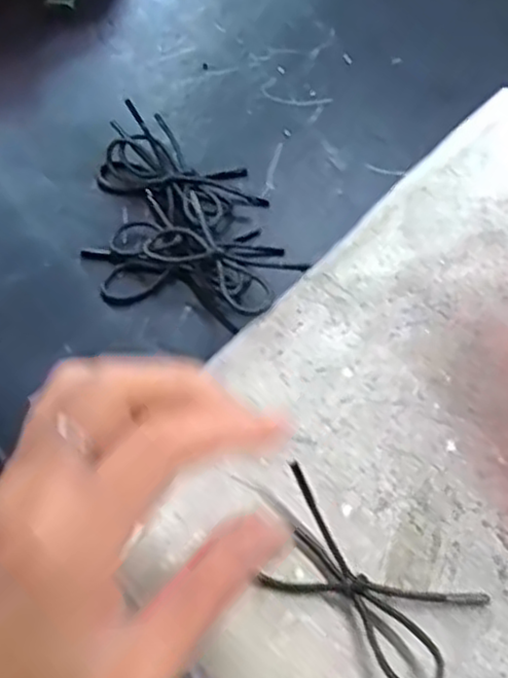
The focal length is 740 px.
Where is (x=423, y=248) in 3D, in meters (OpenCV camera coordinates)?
(0.074, -0.040, 0.323)

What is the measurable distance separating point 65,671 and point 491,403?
18.1cm

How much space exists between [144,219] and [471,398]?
17.3 centimetres

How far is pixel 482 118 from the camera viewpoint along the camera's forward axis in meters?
0.35

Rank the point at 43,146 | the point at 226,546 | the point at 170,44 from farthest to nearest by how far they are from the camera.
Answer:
1. the point at 170,44
2. the point at 43,146
3. the point at 226,546

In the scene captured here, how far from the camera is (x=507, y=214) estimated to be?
0.33 meters

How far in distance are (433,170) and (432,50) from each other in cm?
11.3

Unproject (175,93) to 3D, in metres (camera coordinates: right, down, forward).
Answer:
(-0.045, -0.141, 0.405)

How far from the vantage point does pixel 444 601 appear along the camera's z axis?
26.2 centimetres

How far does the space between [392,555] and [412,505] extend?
1.9 centimetres

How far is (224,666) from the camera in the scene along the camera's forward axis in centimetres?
25.5

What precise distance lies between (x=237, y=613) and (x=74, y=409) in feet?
0.32

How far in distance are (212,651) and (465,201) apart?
212 mm

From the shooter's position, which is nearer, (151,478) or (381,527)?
(151,478)

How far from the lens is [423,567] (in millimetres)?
269

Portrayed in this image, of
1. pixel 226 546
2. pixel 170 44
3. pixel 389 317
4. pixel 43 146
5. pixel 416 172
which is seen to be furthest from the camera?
pixel 170 44

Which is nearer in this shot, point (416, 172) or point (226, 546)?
point (226, 546)

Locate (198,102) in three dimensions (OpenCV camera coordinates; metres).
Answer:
(-0.031, -0.133, 0.400)

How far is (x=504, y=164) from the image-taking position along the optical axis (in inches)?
13.39

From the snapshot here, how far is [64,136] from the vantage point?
0.38 meters

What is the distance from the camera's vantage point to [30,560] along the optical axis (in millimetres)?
191

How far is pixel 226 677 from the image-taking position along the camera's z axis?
0.25 metres

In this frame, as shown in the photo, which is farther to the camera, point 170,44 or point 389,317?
point 170,44
